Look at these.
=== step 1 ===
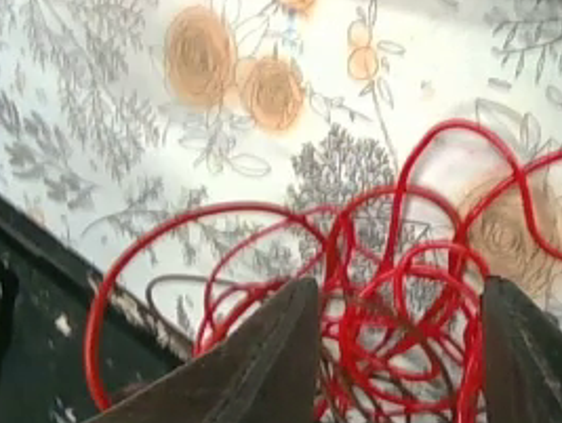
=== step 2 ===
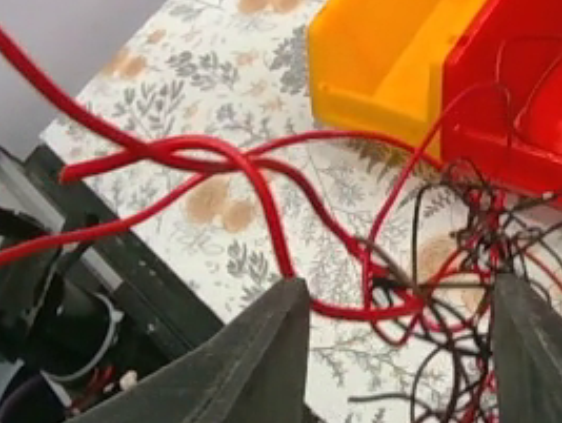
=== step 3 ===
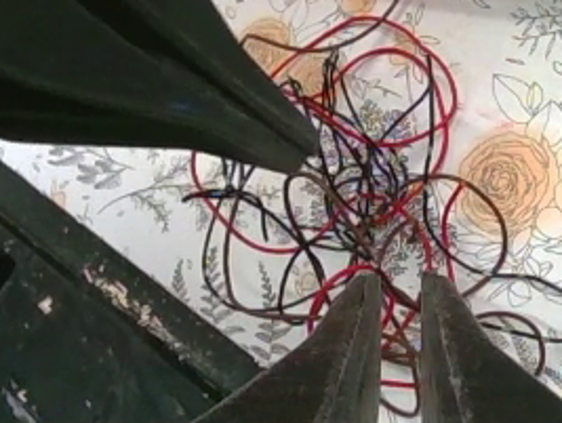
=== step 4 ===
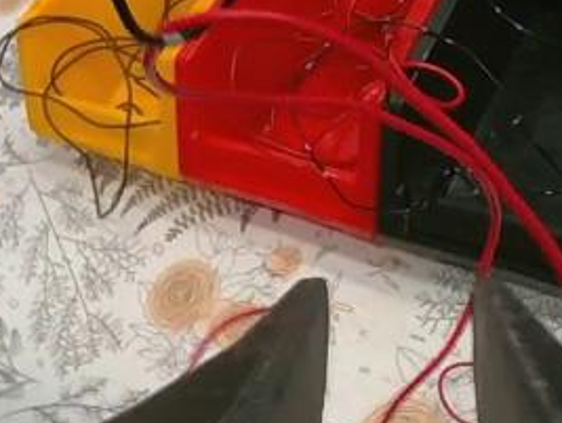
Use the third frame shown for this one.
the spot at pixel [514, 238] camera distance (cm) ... 28.7
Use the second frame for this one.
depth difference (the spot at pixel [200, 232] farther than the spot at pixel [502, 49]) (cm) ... 18.7
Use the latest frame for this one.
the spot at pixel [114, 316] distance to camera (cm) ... 45.6
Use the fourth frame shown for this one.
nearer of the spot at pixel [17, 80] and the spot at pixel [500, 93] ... spot at pixel [500, 93]
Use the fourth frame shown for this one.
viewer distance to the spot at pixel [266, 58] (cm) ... 46.2
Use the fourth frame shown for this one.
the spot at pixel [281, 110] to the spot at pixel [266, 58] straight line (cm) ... 3.2
